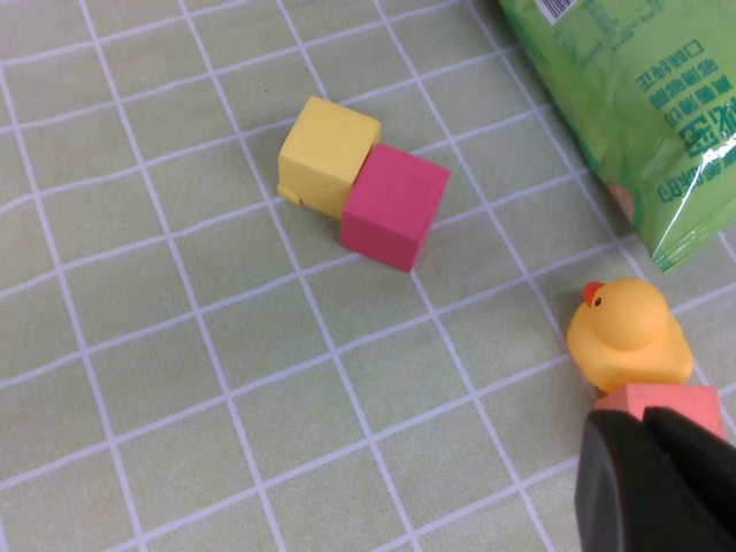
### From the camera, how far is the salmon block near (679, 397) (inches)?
approx. 10.8 inches

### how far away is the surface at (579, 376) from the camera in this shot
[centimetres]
approx. 31.2 centimetres

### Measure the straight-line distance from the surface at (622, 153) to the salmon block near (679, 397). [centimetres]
approx. 11.8 centimetres

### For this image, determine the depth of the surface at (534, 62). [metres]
approx. 0.361 metres

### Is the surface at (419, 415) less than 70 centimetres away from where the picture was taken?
yes

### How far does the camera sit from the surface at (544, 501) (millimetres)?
approx. 290 millimetres

